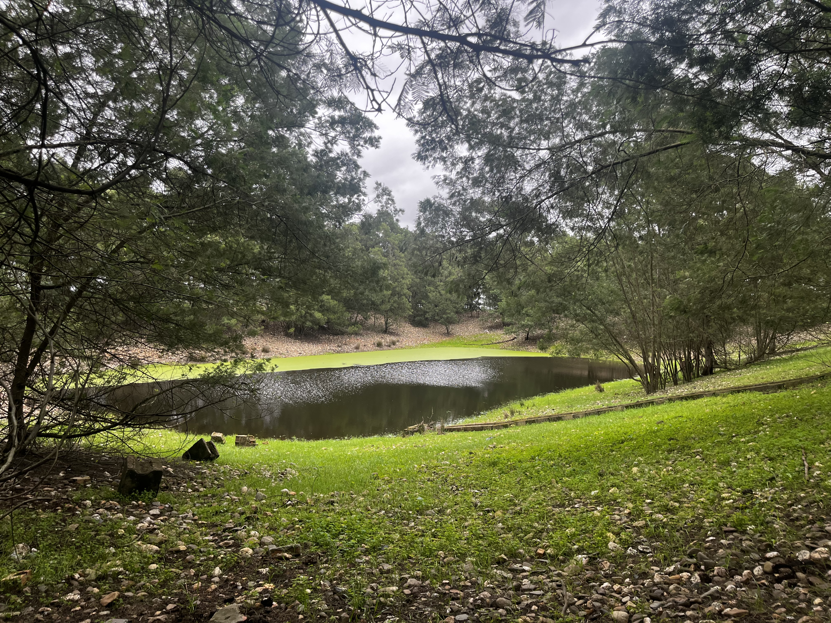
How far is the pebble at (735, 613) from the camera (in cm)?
234.6
